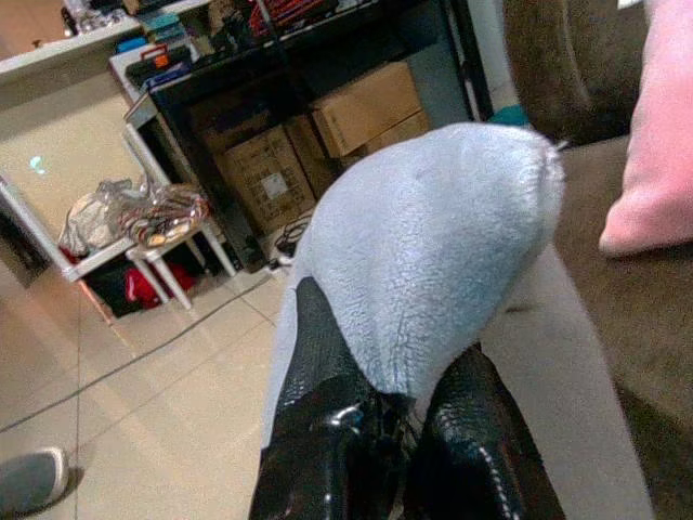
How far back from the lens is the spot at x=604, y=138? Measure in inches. Maybe 18.6 inches.
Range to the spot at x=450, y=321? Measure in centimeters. Somewhere near 5.9 centimeters.
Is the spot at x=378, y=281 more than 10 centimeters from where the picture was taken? No.
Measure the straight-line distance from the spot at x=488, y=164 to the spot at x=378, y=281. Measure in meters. Best guess: 0.023 meters.
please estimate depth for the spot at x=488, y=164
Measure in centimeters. 6.2 centimeters or so.
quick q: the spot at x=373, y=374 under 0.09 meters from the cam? Yes.
